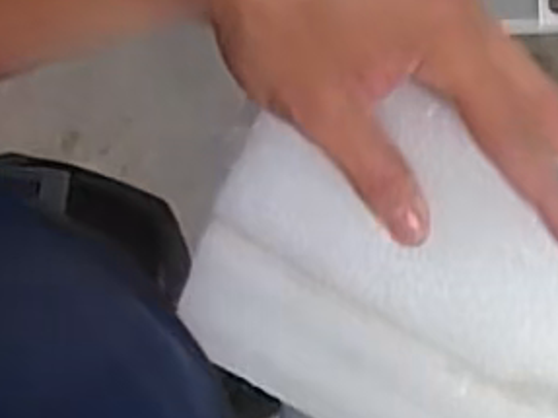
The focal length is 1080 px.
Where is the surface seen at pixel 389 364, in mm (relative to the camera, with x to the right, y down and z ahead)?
(49, 69, 478)

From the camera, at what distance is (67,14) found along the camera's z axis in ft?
1.448

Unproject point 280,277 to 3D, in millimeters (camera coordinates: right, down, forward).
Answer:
(1, 29, 463)

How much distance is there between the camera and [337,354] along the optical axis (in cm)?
48.9

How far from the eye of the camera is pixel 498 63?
1.259 feet

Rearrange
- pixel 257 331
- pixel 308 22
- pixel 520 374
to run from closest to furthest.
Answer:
pixel 308 22, pixel 520 374, pixel 257 331

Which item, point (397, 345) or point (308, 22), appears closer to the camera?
point (308, 22)

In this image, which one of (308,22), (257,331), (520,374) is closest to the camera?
(308,22)

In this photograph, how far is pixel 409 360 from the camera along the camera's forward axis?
0.469m

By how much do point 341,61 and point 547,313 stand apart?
128 mm

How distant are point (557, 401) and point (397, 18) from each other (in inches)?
6.99

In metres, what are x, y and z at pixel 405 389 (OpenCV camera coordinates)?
(0.057, 0.082, 0.485)

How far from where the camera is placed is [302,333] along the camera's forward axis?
1.598ft

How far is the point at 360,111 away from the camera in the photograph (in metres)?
0.387

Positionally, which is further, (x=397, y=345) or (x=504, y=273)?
(x=397, y=345)

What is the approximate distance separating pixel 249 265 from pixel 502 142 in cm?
13.1

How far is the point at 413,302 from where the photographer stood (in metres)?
0.440

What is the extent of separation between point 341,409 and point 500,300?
5.30 inches

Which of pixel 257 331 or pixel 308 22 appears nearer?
pixel 308 22

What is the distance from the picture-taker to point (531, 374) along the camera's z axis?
1.430ft

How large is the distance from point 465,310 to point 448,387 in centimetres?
5.5

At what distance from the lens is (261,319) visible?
49.2 centimetres

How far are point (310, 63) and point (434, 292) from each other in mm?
111
